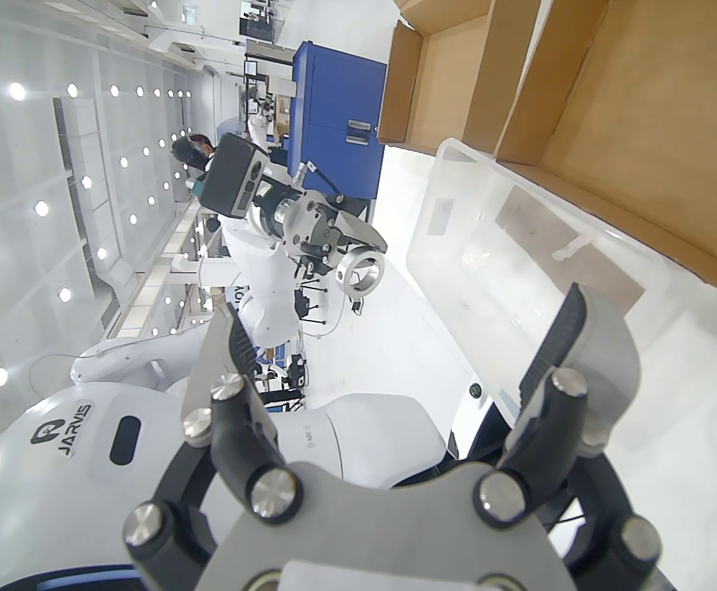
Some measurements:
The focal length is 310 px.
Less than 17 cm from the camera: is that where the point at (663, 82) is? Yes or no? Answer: no
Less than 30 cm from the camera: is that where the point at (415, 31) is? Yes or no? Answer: no
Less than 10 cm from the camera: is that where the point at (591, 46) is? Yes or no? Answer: no
